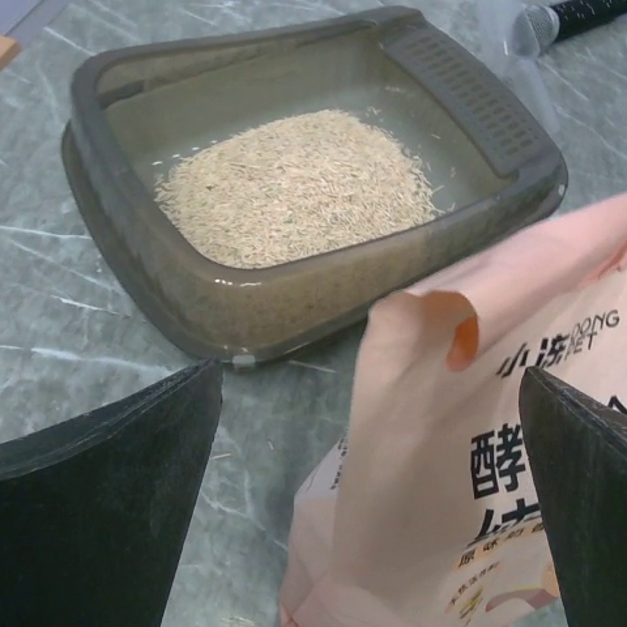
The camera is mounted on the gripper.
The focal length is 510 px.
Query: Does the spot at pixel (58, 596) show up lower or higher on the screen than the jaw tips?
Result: lower
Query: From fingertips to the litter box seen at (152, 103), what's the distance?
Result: 36.1 centimeters
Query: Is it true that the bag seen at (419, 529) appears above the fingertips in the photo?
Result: no
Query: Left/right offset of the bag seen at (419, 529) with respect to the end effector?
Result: right: 1.6 centimeters
